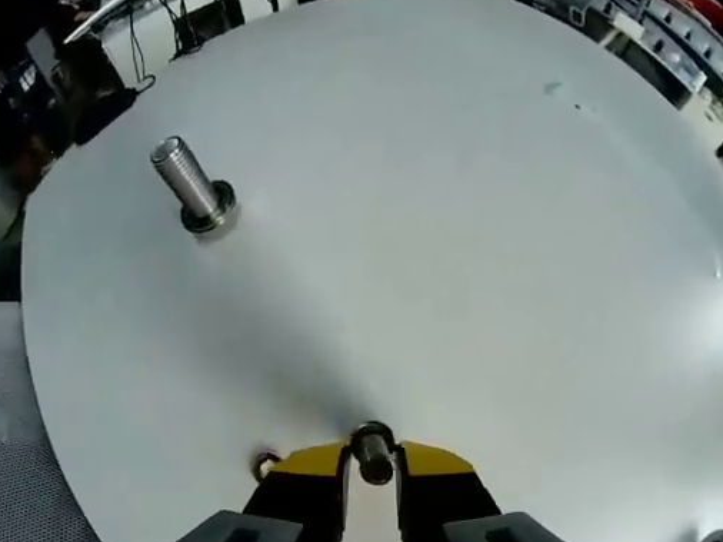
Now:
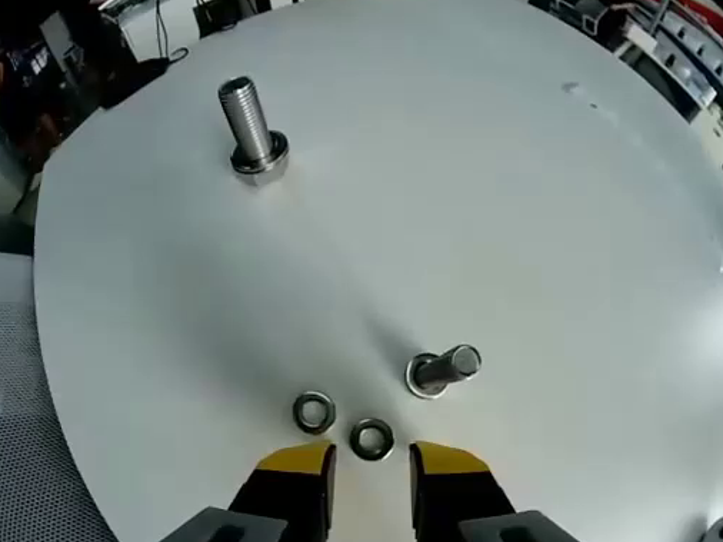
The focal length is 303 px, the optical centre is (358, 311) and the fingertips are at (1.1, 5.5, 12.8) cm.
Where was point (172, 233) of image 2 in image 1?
[138, 291]
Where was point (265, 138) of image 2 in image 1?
[209, 194]
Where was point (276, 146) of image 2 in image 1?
[222, 199]
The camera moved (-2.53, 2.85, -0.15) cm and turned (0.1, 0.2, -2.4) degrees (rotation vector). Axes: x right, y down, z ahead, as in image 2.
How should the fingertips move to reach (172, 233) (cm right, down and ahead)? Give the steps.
Match in image 1: (138, 291)
Lens distortion: too large to triangulate
Estimated depth ≈ 15.2 cm
Right of the camera ≈ -11.2 cm
Down from the camera ≈ -4.7 cm
Offset = (right, down, depth) - fingertips = (-11.2, -4.7, 15.2) - (1.1, 5.5, 12.8) = (-12.3, -10.2, 2.4) cm
If I closed now, would that point be between the fingertips? no
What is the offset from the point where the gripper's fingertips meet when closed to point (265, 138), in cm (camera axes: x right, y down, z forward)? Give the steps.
Match in image 1: (209, 194)
Lens distortion: too large to triangulate
Estimated depth ≈ 13.6 cm
Right of the camera ≈ -5.0 cm
Down from the camera ≈ -9.2 cm
Offset = (right, down, depth) - fingertips = (-5.0, -9.2, 13.6) - (1.1, 5.5, 12.8) = (-6.1, -14.7, 0.8) cm
If I closed now, would that point be between the fingertips? no
